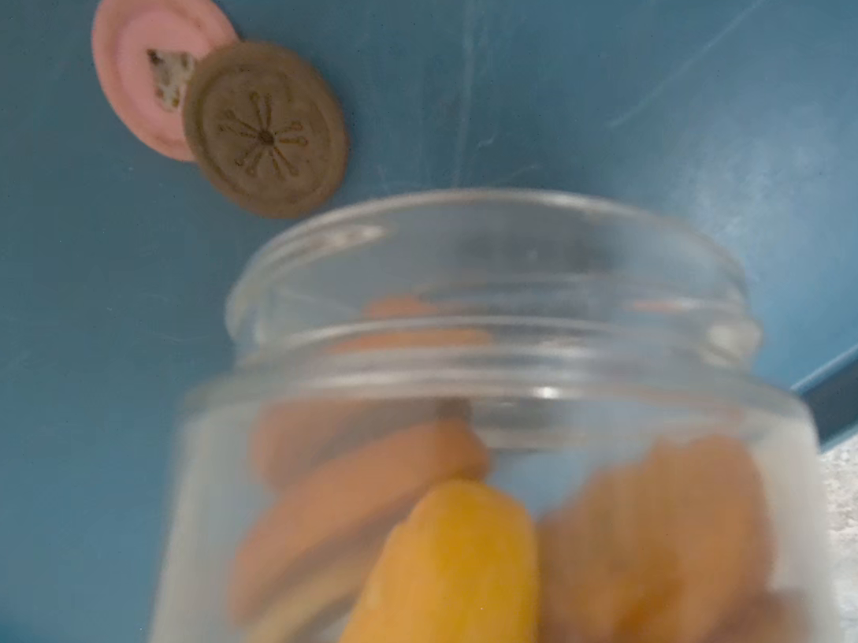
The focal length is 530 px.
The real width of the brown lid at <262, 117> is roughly 3.1 centimeters.
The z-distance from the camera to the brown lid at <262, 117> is 10.3 centimeters.
